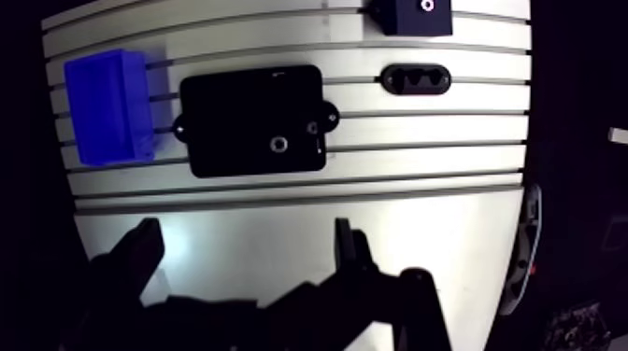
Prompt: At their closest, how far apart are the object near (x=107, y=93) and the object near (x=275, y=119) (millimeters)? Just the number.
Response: 32

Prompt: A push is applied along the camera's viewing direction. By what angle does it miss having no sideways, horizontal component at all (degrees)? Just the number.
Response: 18

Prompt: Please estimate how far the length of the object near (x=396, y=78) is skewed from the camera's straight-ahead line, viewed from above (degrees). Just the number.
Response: 89

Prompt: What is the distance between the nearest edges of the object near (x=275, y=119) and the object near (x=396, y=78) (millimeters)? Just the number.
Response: 71

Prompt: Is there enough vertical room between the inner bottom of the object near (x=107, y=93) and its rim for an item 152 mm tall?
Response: No

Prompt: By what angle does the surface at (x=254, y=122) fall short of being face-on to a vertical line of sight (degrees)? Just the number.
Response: 1

